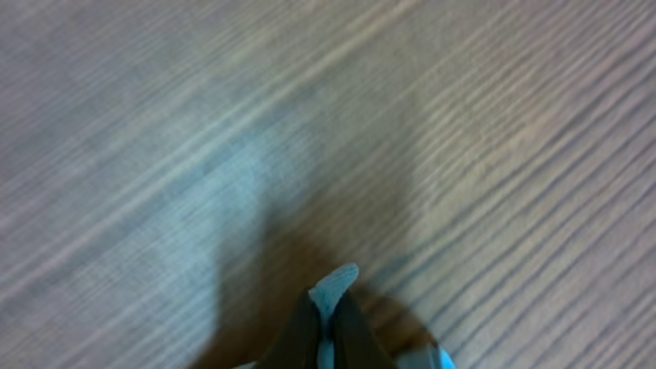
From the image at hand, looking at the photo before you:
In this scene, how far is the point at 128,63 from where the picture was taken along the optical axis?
141mm

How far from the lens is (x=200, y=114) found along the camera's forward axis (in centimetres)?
14.3

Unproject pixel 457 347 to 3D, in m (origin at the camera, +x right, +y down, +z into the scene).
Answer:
(0.058, 0.073, 0.145)

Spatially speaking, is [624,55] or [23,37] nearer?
[23,37]

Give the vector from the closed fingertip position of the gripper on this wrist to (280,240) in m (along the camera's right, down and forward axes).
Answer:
(-0.019, -0.011, 0.047)

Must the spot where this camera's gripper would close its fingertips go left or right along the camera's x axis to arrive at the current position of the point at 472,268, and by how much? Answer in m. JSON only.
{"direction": "right", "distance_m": 0.066}

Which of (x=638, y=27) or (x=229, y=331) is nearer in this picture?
(x=229, y=331)

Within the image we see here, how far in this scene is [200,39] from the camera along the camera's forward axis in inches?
5.69

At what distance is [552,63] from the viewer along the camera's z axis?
158mm

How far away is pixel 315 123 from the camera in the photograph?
5.76 inches

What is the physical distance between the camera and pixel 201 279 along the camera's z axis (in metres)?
0.138

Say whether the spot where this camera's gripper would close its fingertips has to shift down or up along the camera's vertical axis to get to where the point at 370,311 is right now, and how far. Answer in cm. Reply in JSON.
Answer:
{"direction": "down", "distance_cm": 2.0}

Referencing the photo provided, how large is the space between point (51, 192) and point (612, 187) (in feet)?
0.819

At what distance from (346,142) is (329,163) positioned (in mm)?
12

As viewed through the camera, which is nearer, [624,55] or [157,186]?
[157,186]

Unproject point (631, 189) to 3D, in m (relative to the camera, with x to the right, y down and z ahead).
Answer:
(0.146, 0.003, 0.157)

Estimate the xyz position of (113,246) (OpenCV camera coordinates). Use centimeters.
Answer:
(-8.7, 2.6, 13.6)

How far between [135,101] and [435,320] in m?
0.160

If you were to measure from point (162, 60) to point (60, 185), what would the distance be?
6.7cm

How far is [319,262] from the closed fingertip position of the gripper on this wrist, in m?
0.048

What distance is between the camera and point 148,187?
139mm

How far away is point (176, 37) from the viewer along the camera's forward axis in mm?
144

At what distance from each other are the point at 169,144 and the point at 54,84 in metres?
0.054

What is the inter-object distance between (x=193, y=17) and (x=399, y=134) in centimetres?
10.4

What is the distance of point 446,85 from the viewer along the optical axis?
0.500ft
